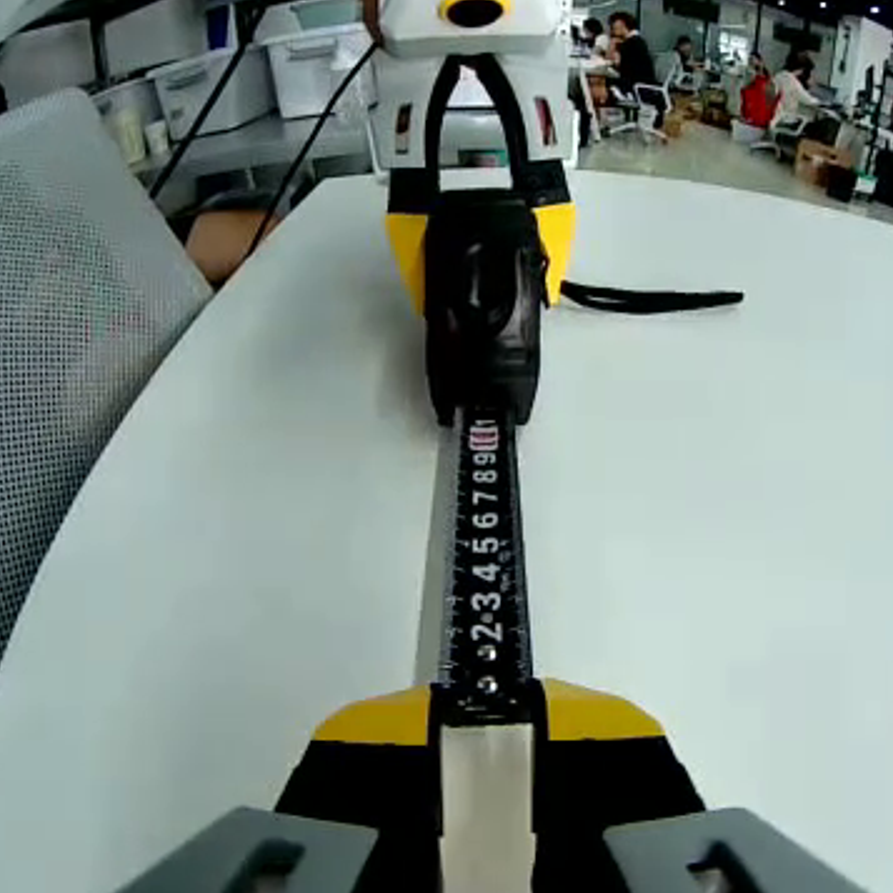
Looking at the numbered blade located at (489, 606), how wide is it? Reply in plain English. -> For the numbered blade located at (489, 606), the width is 2 centimeters.
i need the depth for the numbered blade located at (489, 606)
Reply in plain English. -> The photo places the numbered blade located at (489, 606) at a depth of 14 centimeters.
